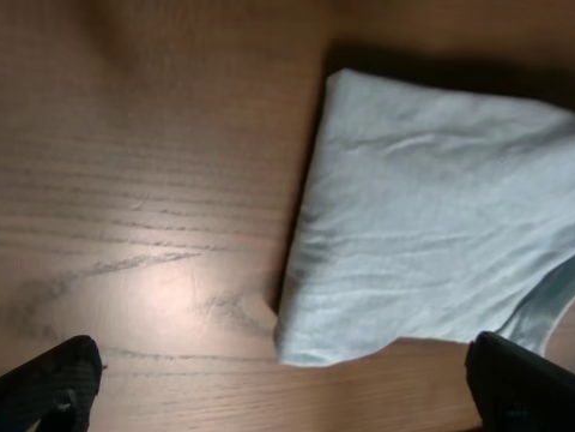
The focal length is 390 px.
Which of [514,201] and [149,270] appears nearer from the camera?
[149,270]

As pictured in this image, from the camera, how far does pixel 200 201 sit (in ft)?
0.673

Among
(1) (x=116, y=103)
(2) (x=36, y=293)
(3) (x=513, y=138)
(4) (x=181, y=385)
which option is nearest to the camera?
(1) (x=116, y=103)

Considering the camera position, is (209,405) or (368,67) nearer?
(368,67)

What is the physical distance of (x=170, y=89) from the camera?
18.0cm

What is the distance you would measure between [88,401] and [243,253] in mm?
139

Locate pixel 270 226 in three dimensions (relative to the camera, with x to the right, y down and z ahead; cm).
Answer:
(-1.0, 0.6, 22.4)

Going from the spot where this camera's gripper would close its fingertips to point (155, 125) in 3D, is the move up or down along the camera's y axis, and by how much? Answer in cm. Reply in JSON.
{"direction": "up", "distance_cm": 7.7}

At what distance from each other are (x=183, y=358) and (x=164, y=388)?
2.5 cm

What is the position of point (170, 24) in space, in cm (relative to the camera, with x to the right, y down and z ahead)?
(-5.1, -8.4, 17.0)

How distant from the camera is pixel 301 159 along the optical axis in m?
0.214

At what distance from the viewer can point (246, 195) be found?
21.2cm

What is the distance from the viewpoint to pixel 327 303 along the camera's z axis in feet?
0.814

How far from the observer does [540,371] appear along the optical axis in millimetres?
71

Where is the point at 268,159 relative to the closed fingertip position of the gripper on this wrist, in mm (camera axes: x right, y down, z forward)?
(-8, -64, 113)

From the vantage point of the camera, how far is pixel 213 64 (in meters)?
0.182

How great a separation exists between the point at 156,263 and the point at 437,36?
0.196 meters

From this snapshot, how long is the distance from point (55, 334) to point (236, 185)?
0.420ft

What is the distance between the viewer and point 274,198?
0.219 m

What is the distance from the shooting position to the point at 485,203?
0.787 ft

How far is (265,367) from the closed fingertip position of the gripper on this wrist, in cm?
18.4

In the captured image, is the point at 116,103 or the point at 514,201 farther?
the point at 514,201

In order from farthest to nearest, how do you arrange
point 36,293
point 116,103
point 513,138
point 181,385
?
point 181,385 > point 513,138 > point 36,293 > point 116,103

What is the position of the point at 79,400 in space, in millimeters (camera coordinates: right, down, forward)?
(-47, 41, 86)

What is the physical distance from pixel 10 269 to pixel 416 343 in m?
0.274

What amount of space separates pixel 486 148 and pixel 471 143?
0.011 meters

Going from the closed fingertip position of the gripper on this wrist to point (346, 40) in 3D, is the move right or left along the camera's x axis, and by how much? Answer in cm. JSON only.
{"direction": "right", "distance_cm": 3.2}
